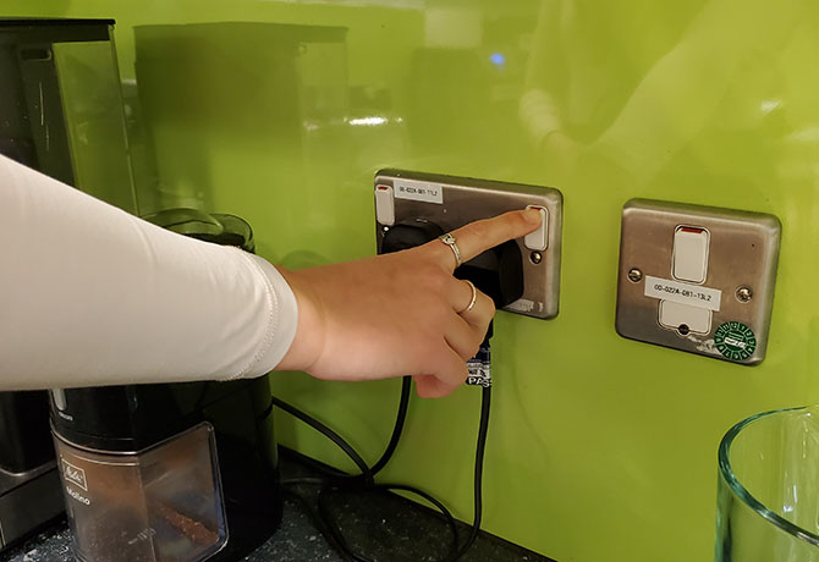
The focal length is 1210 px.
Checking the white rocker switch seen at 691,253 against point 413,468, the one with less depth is the white rocker switch seen at 691,253.
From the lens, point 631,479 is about 79.2 cm away.
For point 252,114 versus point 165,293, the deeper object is point 252,114.
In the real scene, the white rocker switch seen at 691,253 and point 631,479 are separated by 16.8 cm, point to point.
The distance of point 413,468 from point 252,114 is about 29.7 cm.
